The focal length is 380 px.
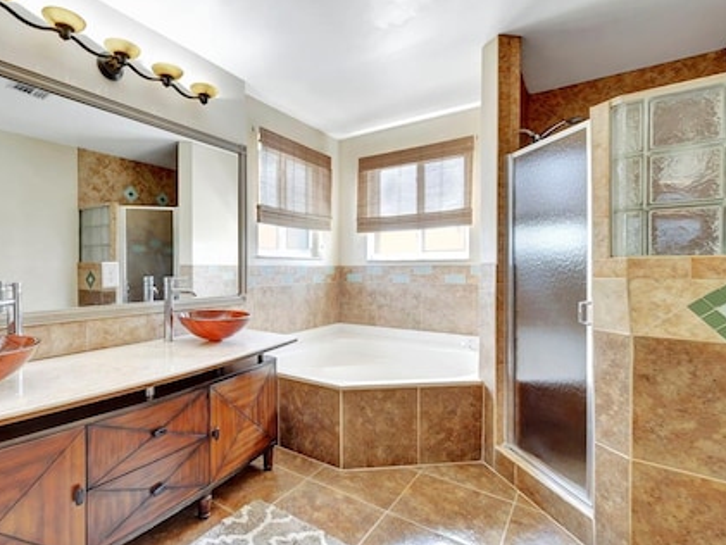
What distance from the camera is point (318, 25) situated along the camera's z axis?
1.93 meters

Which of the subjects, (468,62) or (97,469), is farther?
(468,62)

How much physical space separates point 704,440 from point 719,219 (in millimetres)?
739

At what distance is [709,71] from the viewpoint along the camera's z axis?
2609 mm

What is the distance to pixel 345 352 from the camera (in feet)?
11.2

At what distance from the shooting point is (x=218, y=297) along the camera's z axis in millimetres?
2330

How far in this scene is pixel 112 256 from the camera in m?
1.66

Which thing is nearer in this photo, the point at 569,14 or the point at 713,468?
the point at 713,468

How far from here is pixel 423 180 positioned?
11.1 ft

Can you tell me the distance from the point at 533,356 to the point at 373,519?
114 centimetres

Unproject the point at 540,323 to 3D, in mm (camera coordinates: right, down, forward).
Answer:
(836, 250, 2119)

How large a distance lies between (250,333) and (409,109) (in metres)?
2.20

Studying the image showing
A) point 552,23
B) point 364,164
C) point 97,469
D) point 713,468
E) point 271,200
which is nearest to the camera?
point 97,469

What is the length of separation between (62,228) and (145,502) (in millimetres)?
1182

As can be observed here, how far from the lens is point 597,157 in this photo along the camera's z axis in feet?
5.54

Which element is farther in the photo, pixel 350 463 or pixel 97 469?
pixel 350 463

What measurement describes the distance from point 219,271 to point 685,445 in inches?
89.0

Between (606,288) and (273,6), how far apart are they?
191 cm

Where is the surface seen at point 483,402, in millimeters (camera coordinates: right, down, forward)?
(650, 760, 2423)

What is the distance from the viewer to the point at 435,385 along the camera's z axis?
2.32 metres

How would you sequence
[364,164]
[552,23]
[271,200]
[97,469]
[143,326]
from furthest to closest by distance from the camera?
[364,164]
[271,200]
[552,23]
[143,326]
[97,469]

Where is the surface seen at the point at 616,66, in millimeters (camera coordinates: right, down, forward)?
(1505, -1294, 2687)

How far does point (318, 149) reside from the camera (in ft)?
11.2
